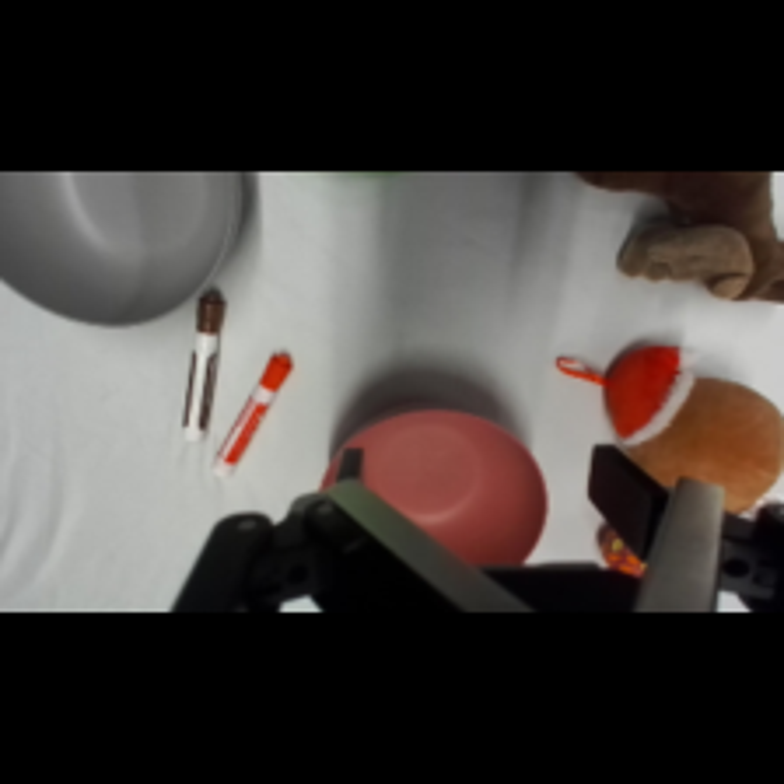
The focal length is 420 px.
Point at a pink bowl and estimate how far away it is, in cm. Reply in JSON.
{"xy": [463, 481], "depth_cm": 37.7}
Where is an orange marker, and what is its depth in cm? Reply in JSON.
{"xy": [281, 365], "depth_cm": 33.3}
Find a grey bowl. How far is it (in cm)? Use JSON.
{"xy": [113, 250], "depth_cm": 31.1}
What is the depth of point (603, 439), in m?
0.366
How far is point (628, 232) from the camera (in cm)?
30.6
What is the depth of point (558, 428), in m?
0.363
